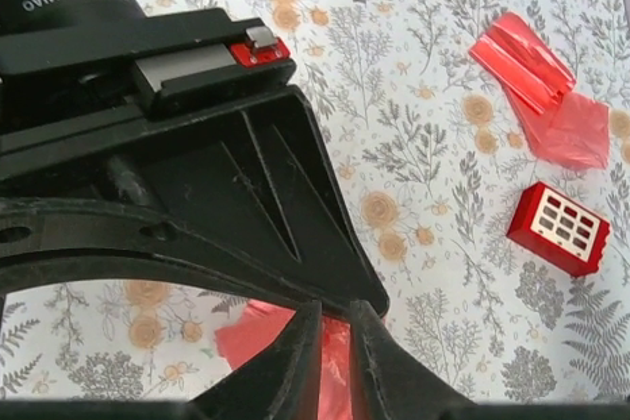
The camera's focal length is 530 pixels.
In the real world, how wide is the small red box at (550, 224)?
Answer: That'd be about 6.9 cm.
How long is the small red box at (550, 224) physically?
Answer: It comes to about 10.4 cm.
